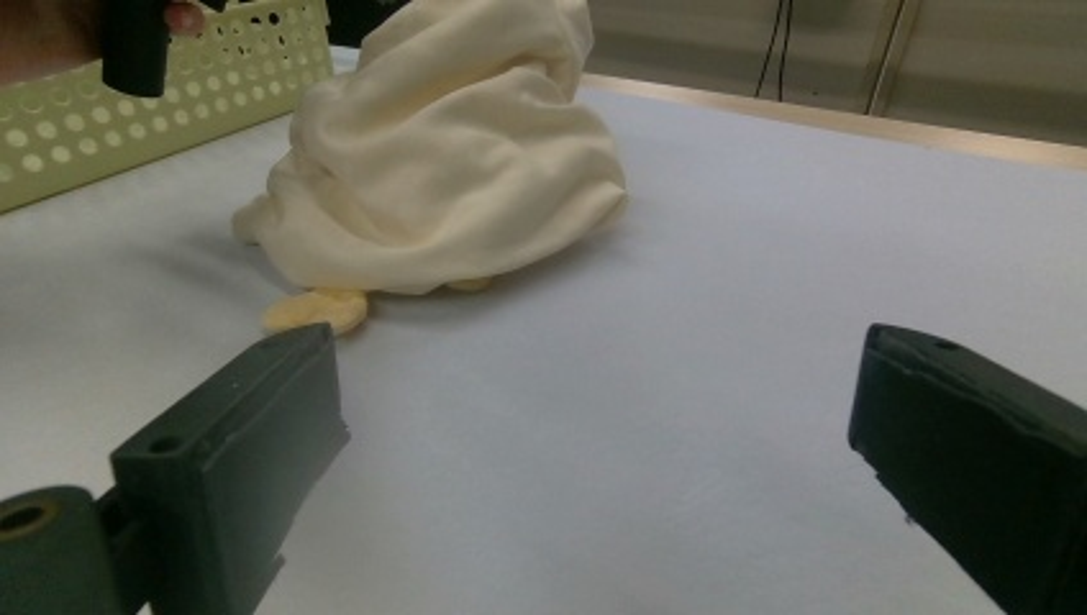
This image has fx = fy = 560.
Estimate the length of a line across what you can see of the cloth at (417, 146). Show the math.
True size ≈ 15.6 cm
Edges: (270, 178), (589, 110)
Size in pixels = sqrt((589 - 270)^2 + (178 - 110)^2) = 326 px
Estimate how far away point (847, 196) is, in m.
0.300
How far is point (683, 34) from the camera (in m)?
1.382
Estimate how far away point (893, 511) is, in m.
0.157
